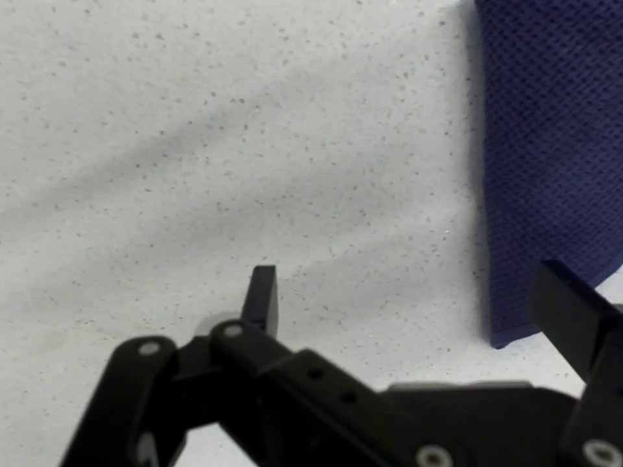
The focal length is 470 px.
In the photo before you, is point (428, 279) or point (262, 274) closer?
point (262, 274)

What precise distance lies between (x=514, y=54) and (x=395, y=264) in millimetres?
140

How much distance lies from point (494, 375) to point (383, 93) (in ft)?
0.739

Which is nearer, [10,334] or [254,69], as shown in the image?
[254,69]

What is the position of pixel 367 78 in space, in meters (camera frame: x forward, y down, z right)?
(0.253, -0.083, 0.030)

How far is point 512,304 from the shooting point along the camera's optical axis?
0.990 feet

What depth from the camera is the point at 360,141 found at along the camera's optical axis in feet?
0.881

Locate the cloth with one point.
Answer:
(584, 130)

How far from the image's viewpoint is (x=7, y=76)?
258 millimetres

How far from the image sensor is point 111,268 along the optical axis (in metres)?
0.315

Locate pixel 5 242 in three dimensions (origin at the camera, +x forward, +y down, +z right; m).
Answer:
(0.308, 0.006, -0.197)

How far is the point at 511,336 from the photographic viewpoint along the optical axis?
1.030 ft

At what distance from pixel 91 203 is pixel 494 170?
0.240 m

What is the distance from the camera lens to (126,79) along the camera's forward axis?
0.256 meters

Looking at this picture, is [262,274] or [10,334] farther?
[10,334]

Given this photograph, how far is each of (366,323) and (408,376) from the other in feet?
0.195

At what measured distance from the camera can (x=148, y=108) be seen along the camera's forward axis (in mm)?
264

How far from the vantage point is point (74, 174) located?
28.4cm
